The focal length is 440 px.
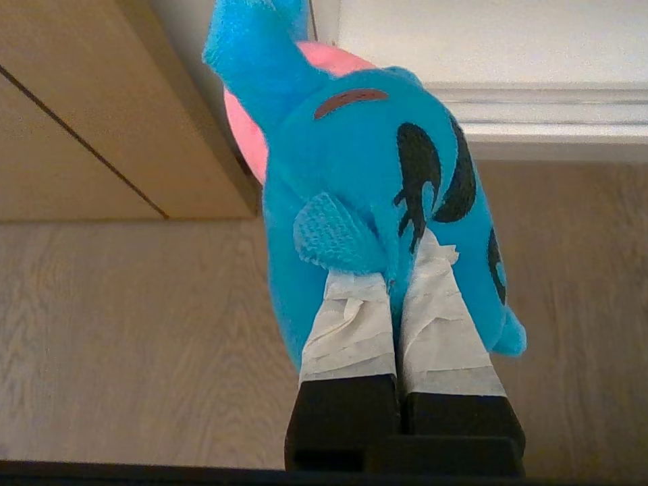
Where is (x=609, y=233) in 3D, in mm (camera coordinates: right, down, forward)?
(473, -15, 698)

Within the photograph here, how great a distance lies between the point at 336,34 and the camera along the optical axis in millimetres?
761

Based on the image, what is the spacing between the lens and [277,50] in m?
0.141

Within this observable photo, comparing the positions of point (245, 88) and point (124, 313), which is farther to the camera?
point (124, 313)

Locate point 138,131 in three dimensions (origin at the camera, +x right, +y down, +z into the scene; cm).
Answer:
(-21.7, -13.1, 52.2)

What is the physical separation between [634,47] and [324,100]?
84.7 cm

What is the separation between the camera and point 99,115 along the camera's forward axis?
0.495m

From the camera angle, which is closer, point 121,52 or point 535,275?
point 121,52

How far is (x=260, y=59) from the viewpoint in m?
0.141

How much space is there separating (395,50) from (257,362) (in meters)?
0.585

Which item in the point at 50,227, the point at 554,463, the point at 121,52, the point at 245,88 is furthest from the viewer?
the point at 50,227

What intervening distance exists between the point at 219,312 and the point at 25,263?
1.230 ft

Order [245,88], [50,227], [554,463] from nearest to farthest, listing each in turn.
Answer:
1. [245,88]
2. [554,463]
3. [50,227]

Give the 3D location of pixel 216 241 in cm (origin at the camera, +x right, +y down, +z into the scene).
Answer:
(-18.5, -0.1, 76.9)

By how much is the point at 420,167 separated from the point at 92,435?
2.469 feet

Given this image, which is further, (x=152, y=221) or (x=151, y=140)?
(x=152, y=221)

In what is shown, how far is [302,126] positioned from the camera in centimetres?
12.9

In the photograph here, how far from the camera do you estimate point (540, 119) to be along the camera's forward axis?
0.707 meters

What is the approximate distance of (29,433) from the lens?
2.283ft

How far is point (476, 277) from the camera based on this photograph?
0.481 feet

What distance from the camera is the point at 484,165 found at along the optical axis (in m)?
0.764

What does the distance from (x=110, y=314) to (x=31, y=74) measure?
425 mm

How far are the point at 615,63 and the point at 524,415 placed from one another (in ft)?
1.969
